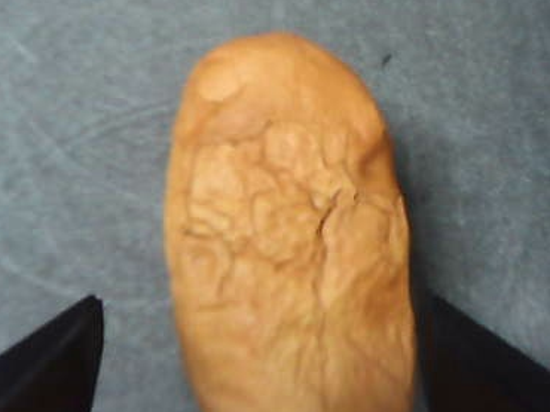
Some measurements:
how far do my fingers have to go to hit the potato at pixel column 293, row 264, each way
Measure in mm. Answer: Right: 5 mm / up: 10 mm / forward: 2 mm
